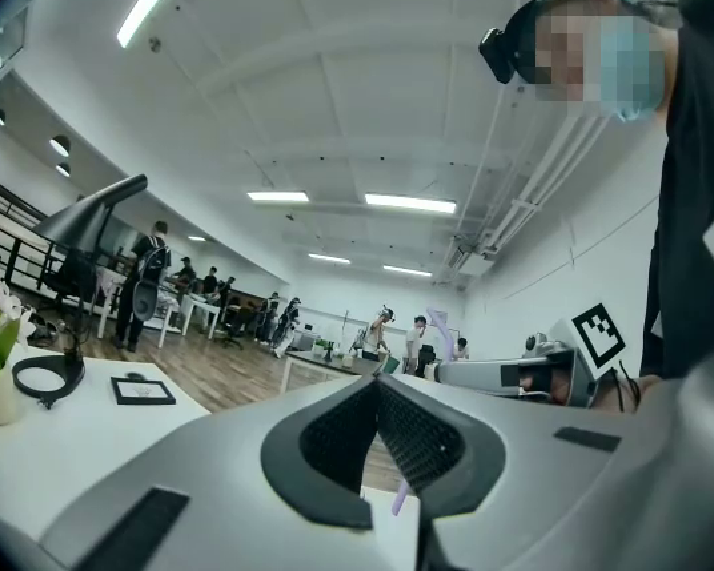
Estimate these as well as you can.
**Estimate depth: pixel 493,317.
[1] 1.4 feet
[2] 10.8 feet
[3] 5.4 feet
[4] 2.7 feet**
[2]

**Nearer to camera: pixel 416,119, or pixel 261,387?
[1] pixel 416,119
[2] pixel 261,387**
[1]

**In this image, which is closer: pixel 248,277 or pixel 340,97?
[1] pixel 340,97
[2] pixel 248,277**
[1]

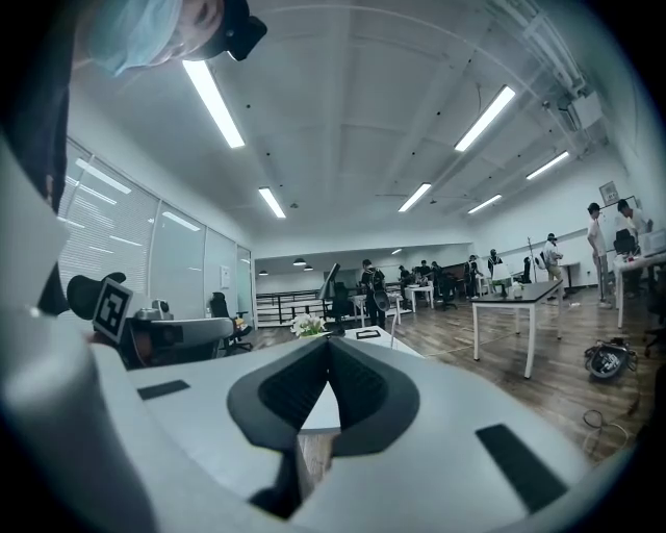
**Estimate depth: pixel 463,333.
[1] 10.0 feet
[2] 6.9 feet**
[2]

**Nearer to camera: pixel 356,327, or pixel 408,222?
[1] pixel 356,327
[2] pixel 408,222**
[1]

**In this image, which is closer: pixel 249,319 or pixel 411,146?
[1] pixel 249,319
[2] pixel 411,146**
[2]

